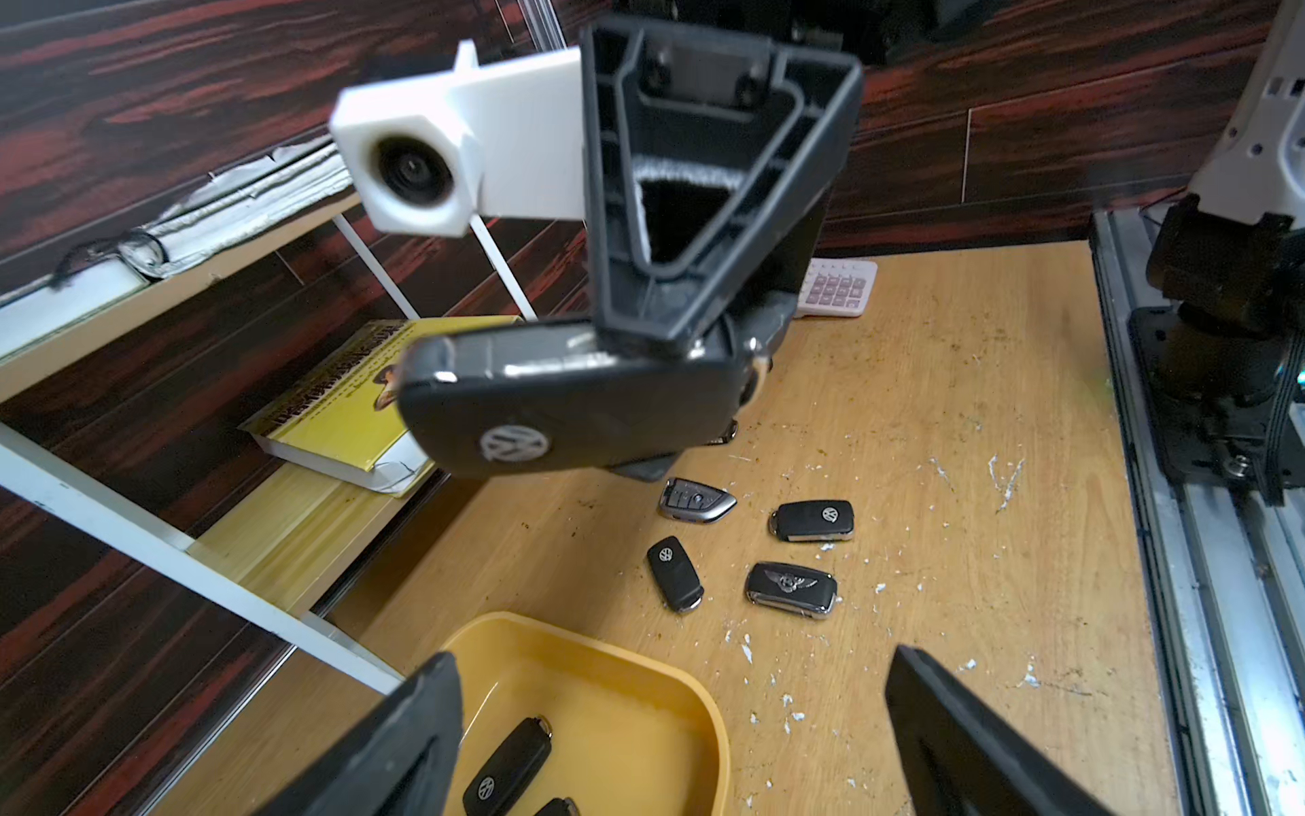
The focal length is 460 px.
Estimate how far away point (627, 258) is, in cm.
8.6
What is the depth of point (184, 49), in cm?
40.0
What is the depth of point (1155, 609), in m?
0.291
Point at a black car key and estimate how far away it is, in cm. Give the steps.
Pixel: (668, 559)
Edge pixels: (658, 542), (691, 608)
Size in pixels = sqrt((691 - 658)**2 + (608 - 542)**2) = 74 px
True size ~ 6.2 cm
Distance = focal length * true size / size in pixels = 460 * 6.2 / 74 = 38.5 cm
